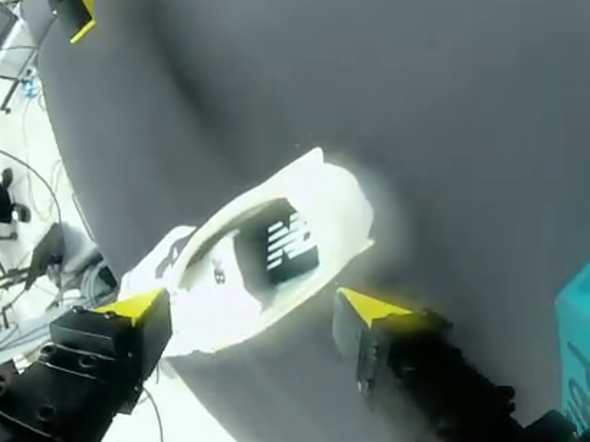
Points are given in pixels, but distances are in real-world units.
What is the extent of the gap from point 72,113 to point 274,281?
336mm

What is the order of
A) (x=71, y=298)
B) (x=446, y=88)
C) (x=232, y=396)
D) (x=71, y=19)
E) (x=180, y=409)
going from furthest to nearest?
(x=180, y=409) > (x=71, y=298) > (x=232, y=396) > (x=446, y=88) > (x=71, y=19)

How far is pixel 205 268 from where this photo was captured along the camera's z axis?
0.625 ft

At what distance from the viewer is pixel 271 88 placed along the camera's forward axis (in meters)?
0.246

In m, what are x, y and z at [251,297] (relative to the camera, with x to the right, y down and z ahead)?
(-0.027, 0.048, 0.185)

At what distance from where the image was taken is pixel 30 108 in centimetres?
128.4

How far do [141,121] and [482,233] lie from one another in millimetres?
350

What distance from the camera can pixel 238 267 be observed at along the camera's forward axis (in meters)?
0.189

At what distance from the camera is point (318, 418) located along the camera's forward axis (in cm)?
29.9

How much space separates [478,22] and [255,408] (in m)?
0.465

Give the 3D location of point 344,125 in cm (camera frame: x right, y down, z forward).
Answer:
(4.2, -7.7, 23.9)

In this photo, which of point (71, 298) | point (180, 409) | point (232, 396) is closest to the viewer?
point (232, 396)

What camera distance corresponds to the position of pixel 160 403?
143.0 centimetres

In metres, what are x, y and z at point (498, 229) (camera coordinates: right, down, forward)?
(0.181, 0.014, 0.226)

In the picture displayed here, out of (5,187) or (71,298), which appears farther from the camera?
(5,187)

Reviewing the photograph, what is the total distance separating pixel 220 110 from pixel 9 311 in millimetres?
2789

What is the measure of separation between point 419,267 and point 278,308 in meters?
0.133

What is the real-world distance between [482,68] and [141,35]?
0.352 meters

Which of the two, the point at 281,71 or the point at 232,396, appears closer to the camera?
the point at 281,71

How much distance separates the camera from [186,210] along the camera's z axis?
0.934ft

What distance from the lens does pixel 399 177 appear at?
23.8cm

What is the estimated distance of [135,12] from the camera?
257mm

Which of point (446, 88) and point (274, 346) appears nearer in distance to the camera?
point (446, 88)
